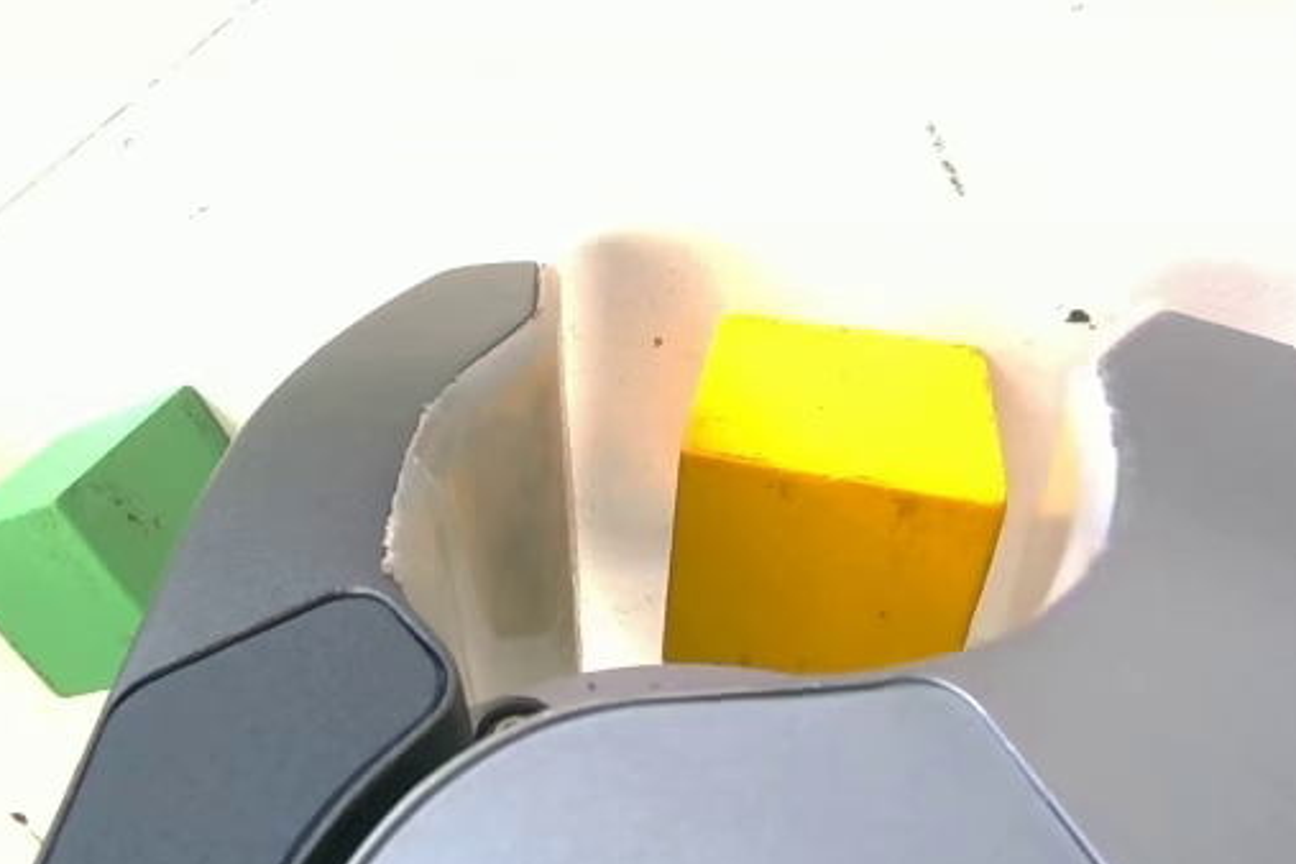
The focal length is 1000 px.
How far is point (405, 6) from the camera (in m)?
0.15
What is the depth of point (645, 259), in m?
0.16
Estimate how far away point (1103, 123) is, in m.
0.13
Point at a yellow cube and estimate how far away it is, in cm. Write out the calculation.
Location: (844, 474)
Endpoints: (677, 486), (1003, 514)
Span in pixels = √((1003 - 677)² + (514 - 486)²) = 327 px
Actual span ≈ 3.8 cm
Distance from the camera = focal length · actual span / span in pixels = 1000 · 3.8 / 327 = 11.6 cm
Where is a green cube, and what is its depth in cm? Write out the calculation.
Location: (60, 550)
Endpoints: (1, 630), (224, 434)
Span in pixels = √((224 - 1)² + (630 - 434)²) = 297 px
Actual span ≈ 5.4 cm
Distance from the camera = focal length · actual span / span in pixels = 1000 · 5.4 / 297 = 18.2 cm
